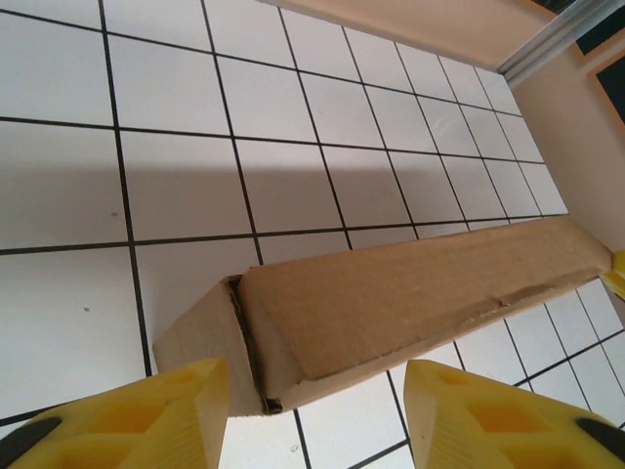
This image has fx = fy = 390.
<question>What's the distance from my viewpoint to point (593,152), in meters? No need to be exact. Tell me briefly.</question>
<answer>The z-distance from the camera to point (593,152) is 0.69m.</answer>
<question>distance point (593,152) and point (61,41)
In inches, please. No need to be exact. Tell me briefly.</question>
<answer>From point (593,152) to point (61,41) it is 32in.</answer>
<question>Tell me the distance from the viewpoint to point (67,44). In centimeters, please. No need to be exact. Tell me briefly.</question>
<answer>Point (67,44) is at a depth of 32cm.</answer>
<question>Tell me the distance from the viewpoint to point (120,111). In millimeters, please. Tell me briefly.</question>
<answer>In camera coordinates, point (120,111) has a depth of 317mm.</answer>
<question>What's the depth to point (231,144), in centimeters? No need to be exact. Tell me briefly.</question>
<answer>Point (231,144) has a depth from the camera of 36cm.</answer>
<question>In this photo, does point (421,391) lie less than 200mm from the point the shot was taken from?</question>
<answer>Yep</answer>
